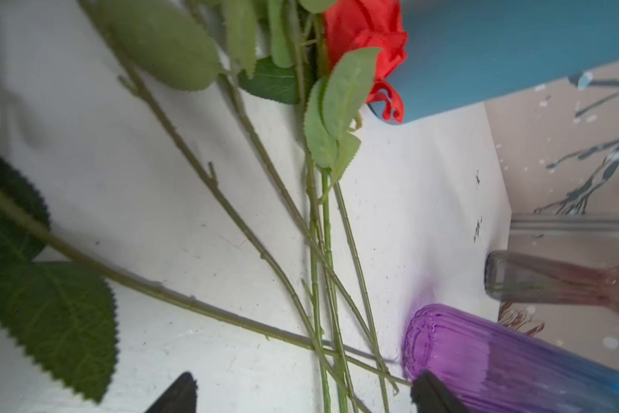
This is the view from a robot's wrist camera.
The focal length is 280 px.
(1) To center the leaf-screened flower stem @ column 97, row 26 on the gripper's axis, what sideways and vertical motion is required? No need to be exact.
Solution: left: 3 inches, then up: 4 inches
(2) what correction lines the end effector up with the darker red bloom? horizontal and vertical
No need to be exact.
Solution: right: 2 inches, then up: 5 inches
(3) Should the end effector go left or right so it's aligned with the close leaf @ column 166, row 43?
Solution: left
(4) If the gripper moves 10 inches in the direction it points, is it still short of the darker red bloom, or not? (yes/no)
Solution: no
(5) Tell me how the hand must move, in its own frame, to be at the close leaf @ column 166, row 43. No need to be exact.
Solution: left: 2 inches, then up: 4 inches, then forward: 3 inches
